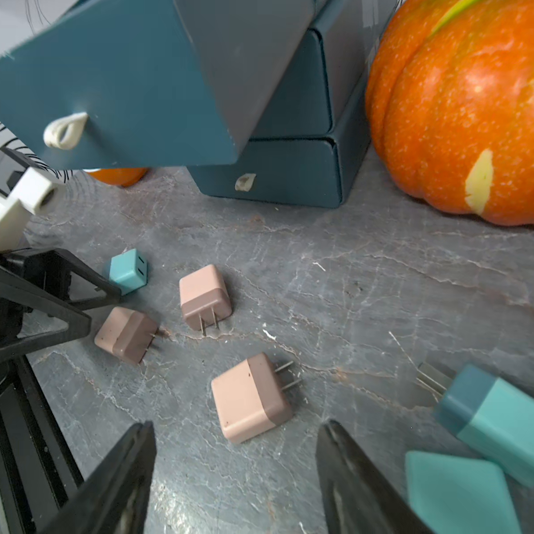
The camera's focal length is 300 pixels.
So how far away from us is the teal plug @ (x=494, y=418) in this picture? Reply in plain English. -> I'd say 13.6 cm.
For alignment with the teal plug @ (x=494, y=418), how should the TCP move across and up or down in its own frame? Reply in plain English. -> Aligning the claw with the teal plug @ (x=494, y=418) in the gripper's own frame takes 11.8 cm to the right and 3.1 cm down.
